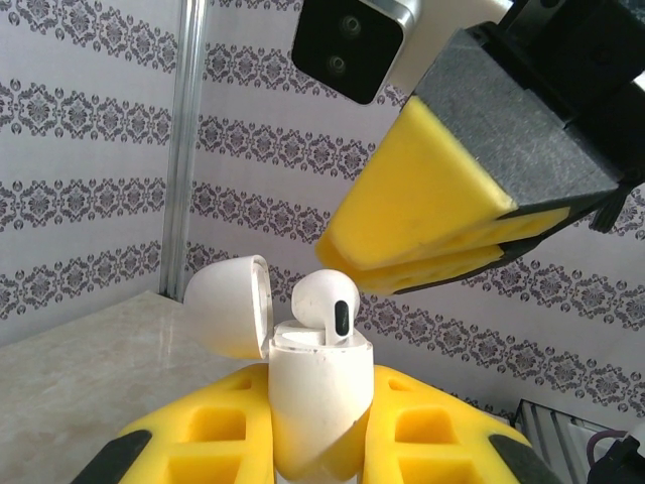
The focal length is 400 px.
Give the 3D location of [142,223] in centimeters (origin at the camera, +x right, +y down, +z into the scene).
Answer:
(-34.3, -4.4, 78.3)

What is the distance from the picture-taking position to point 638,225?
1.853 feet

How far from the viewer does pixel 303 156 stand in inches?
28.82

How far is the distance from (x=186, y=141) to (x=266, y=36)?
0.835ft

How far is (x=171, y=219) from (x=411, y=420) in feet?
2.746

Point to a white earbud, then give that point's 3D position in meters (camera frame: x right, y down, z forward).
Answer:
(329,303), at (0.003, 0.012, 0.080)

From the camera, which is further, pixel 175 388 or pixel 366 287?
pixel 175 388

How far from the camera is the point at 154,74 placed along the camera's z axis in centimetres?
72.1

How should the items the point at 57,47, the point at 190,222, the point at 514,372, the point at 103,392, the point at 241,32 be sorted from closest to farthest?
1. the point at 103,392
2. the point at 57,47
3. the point at 514,372
4. the point at 241,32
5. the point at 190,222

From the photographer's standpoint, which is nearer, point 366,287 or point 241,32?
point 366,287

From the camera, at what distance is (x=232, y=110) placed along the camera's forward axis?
0.768 metres

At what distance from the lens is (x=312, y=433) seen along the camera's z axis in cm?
6.9

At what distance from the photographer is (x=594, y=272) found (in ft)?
1.951

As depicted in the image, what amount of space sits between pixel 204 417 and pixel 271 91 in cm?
73.5

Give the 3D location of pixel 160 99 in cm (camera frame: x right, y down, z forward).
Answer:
(-29.4, -27.7, 74.8)

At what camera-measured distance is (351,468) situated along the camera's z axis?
0.071 metres

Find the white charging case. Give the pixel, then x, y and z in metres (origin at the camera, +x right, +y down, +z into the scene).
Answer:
(317,392), at (0.000, 0.026, 0.069)

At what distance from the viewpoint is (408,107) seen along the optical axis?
9.1 centimetres
